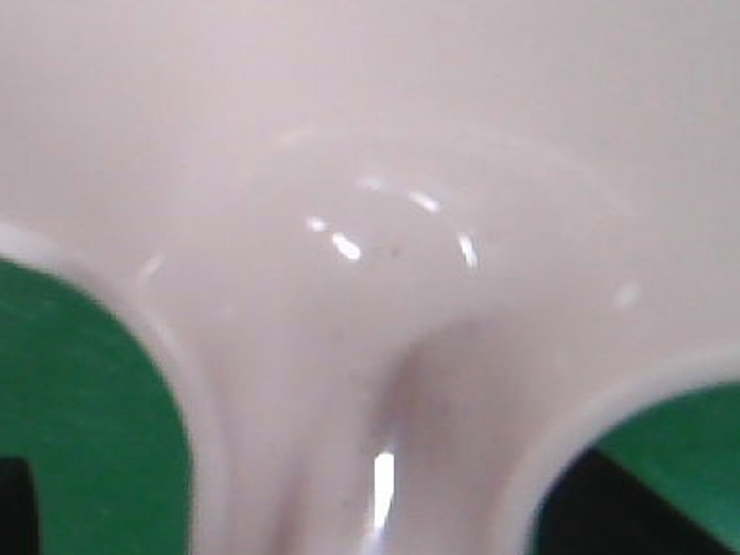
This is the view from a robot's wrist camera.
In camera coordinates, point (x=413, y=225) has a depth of 120 mm.
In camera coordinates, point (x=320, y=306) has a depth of 119 mm.
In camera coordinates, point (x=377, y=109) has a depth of 121 mm.
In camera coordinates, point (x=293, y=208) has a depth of 121 mm.
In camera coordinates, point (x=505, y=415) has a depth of 121 mm.
